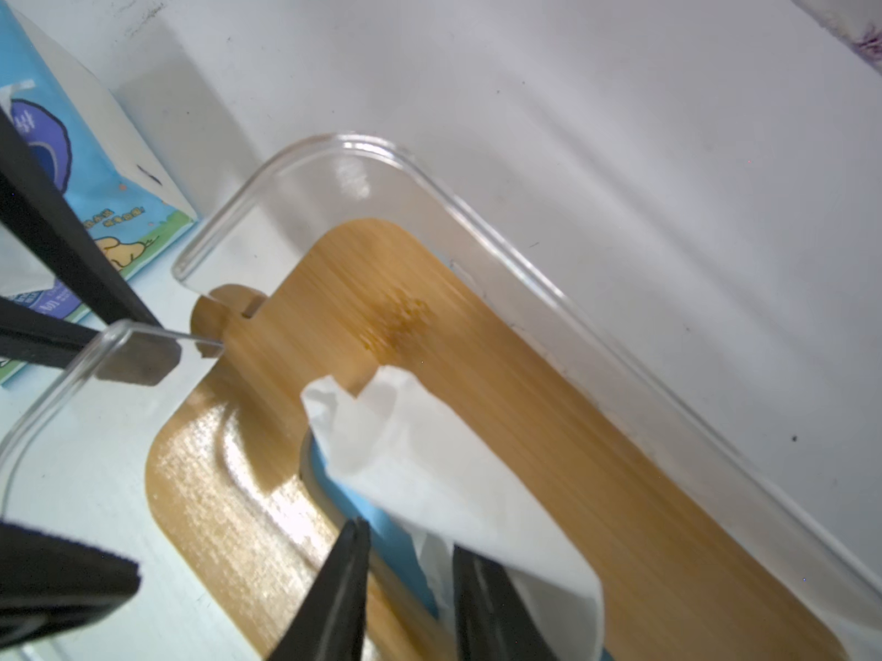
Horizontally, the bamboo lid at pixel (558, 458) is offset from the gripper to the right.
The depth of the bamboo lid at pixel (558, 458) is 10 centimetres.
